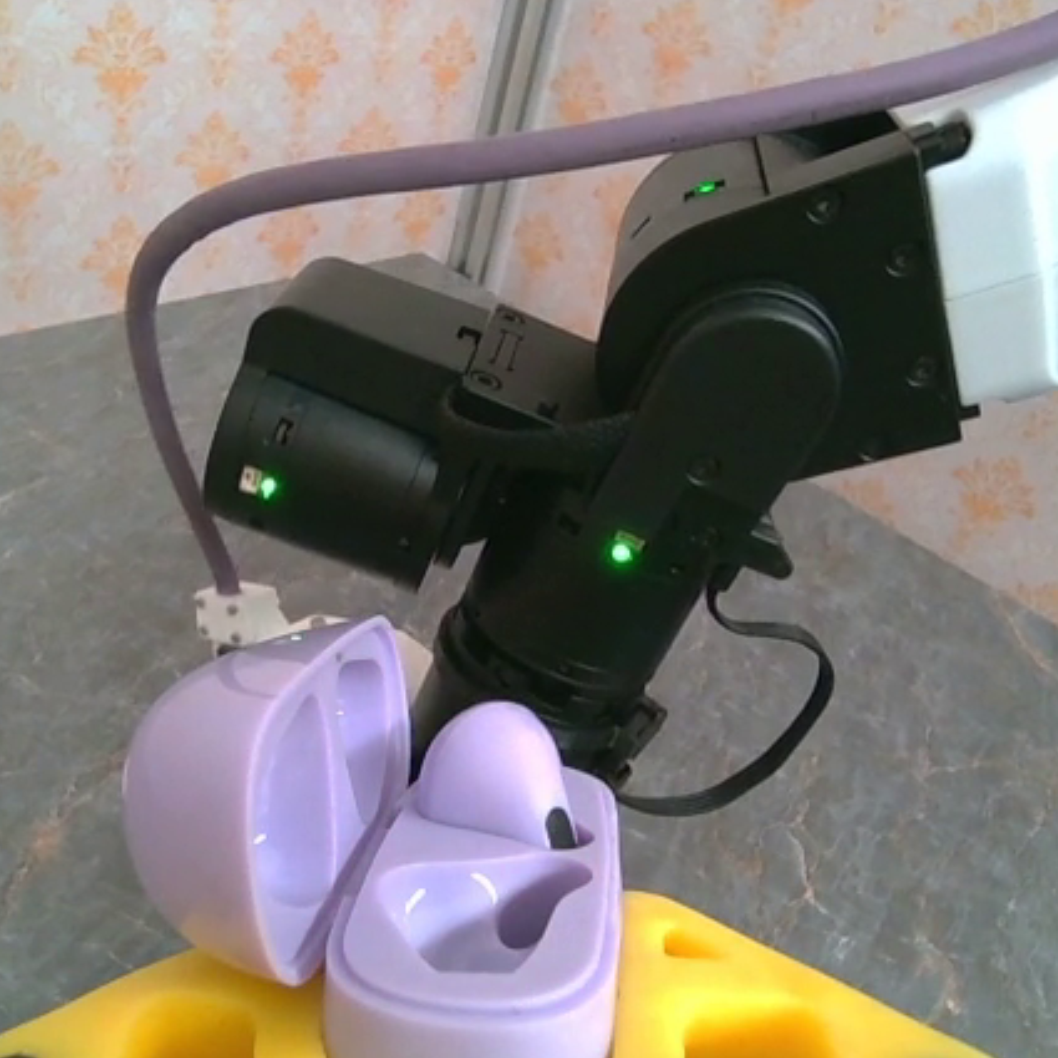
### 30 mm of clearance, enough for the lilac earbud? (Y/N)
Y.

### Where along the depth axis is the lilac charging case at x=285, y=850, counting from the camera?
71 mm.

